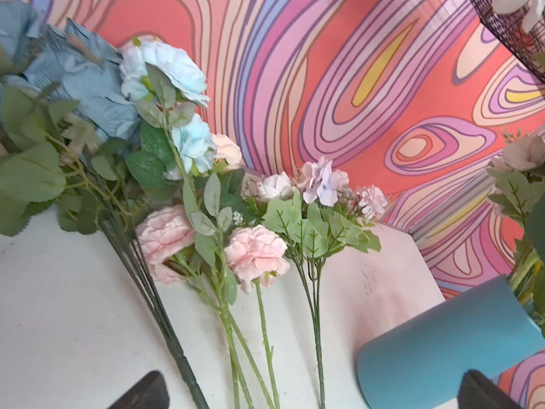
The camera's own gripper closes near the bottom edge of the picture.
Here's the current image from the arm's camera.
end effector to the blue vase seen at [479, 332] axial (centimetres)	16.1
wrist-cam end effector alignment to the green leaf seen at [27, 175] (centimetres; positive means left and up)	(20.5, 1.6)
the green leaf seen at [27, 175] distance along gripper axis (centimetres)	15.0
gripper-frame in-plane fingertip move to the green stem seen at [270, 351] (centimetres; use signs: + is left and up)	(4.4, -18.1)
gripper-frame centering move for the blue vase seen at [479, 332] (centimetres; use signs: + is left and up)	(-17.1, -14.6)
